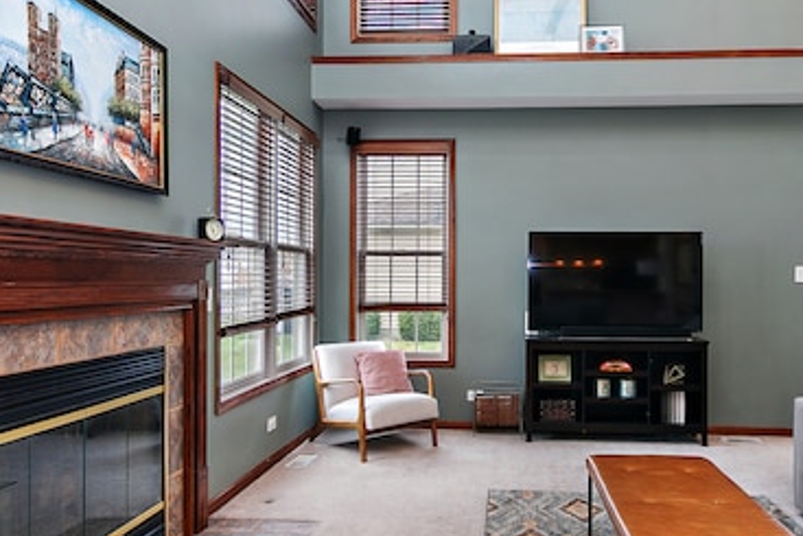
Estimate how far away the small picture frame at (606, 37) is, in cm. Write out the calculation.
Edge pixels: (582, 39), (624, 39)
Physical size ≈ 34.7 cm
Size in the image = 624 - 582 = 42 px
Focal length ≈ 610 px
Depth = focal length * physical size / size in the image = 610 * 34.7 / 42 = 504.0 cm
